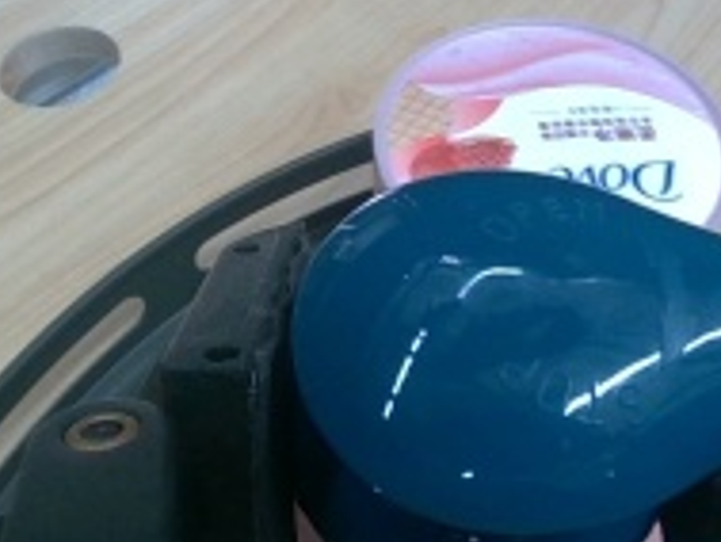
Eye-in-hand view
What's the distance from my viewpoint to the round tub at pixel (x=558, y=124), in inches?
8.7 in
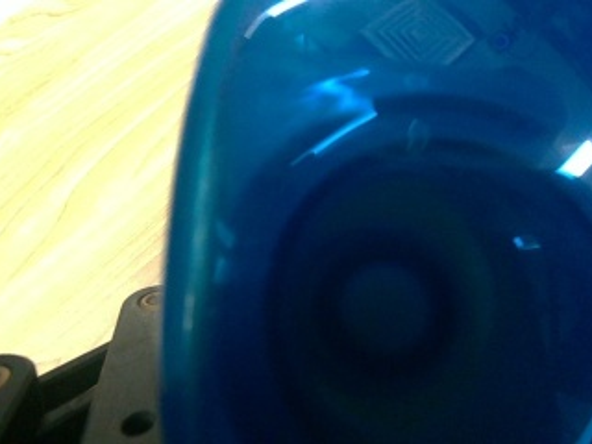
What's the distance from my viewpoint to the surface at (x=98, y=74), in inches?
9.1 in
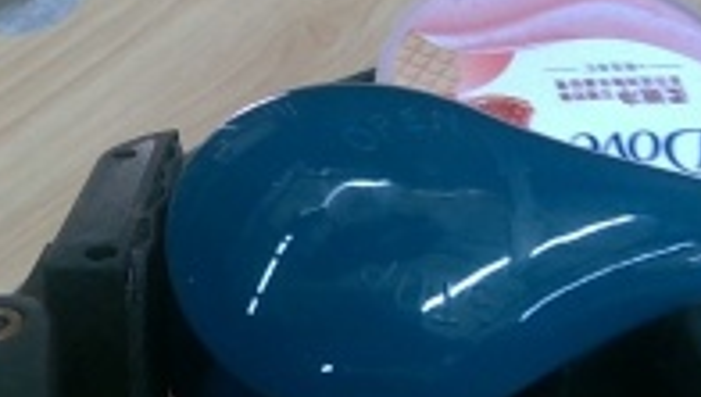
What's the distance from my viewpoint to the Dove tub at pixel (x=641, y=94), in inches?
7.8 in
